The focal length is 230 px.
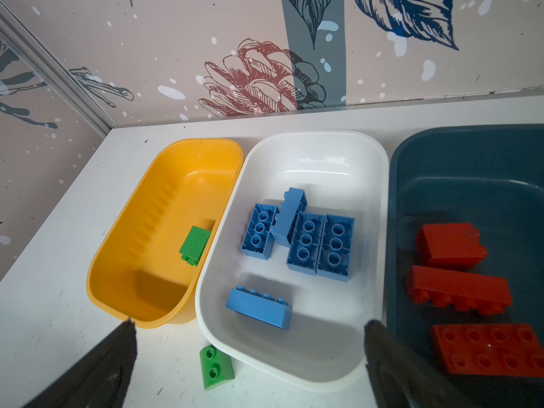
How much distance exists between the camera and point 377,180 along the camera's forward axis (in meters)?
0.253

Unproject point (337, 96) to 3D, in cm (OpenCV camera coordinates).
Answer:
(11.4, -18.0, 41.9)

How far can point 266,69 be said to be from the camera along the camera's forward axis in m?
0.410

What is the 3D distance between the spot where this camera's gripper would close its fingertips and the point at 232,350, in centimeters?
11.8

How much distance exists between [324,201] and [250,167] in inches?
4.20

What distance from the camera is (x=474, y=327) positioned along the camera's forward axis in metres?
0.197

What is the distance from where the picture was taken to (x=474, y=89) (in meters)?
0.363

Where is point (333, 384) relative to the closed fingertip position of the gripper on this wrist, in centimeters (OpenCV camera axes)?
(5.2, 6.8, 7.1)

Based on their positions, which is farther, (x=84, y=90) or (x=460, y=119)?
(x=84, y=90)

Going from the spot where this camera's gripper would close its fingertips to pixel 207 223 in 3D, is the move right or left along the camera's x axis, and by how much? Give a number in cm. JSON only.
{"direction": "left", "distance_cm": 8.8}

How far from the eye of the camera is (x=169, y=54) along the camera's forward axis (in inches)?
16.72

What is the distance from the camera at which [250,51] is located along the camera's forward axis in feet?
1.280

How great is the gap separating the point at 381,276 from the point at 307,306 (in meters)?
0.091

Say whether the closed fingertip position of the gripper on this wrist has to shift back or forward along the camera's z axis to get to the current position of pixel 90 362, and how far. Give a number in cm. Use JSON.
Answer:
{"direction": "back", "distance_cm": 2.9}

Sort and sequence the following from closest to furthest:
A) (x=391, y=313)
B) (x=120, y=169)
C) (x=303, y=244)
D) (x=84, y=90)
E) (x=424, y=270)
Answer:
(x=391, y=313)
(x=424, y=270)
(x=303, y=244)
(x=120, y=169)
(x=84, y=90)

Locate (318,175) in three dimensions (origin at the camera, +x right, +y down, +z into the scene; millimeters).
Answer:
(63, -38, 330)

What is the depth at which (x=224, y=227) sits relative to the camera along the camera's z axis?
258 mm

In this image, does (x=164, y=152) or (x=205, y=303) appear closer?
(x=205, y=303)

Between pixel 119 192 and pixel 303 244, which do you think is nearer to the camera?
pixel 303 244

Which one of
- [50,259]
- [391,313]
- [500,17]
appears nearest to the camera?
[391,313]

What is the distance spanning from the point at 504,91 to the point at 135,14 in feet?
1.942

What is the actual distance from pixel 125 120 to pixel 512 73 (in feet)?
2.546

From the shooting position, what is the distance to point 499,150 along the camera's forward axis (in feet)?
0.810

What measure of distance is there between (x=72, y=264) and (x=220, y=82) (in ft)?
1.368

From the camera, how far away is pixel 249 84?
43.8cm

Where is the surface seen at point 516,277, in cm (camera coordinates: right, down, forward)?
(21.7, 6.1, 22.7)

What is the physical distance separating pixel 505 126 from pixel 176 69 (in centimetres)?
49.8
